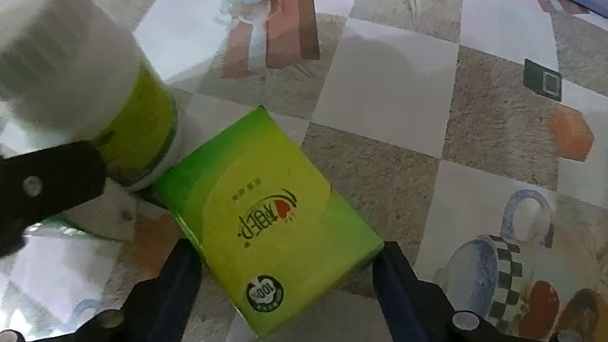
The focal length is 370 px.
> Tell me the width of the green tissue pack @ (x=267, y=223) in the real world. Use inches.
1.7 inches
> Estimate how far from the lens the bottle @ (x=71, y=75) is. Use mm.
98 millimetres
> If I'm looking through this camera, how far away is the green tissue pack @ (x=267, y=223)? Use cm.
10.6 centimetres
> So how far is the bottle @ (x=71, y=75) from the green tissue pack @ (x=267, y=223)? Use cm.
7.4 centimetres
